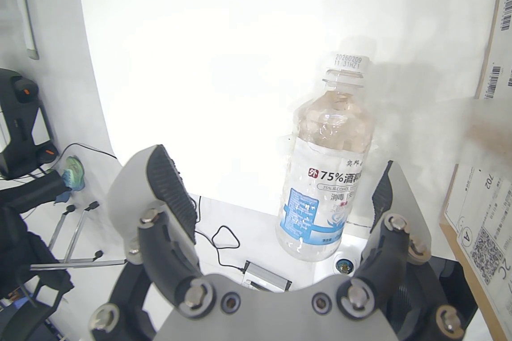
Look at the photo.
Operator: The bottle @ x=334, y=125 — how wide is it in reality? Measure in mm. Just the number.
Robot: 55
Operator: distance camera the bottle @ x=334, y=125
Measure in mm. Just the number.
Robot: 154
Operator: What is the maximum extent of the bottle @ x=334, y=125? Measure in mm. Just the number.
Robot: 172
